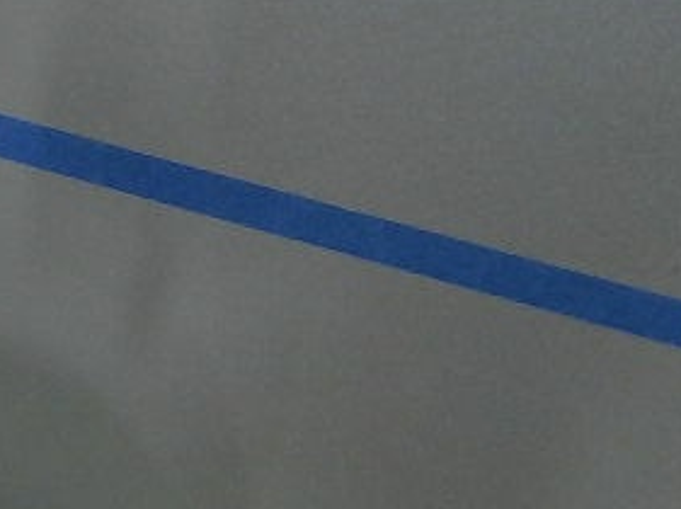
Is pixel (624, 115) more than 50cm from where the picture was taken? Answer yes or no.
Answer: No.
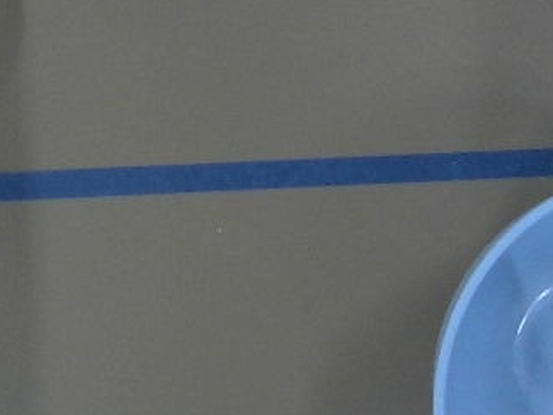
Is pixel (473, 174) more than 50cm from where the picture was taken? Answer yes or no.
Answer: No.
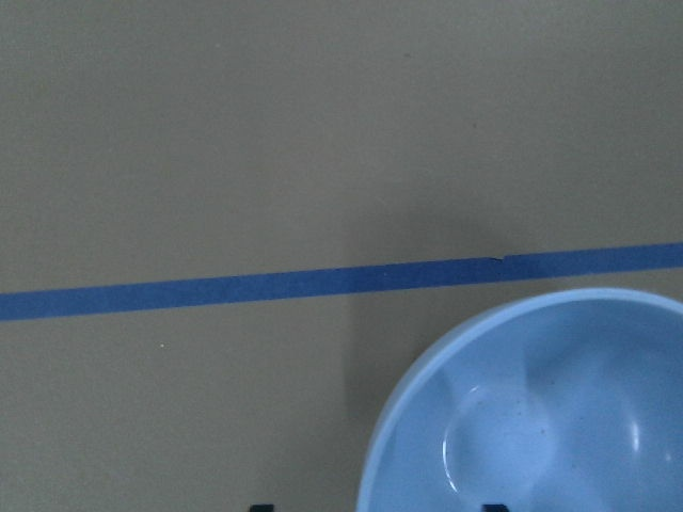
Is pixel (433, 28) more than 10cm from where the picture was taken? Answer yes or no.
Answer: Yes.
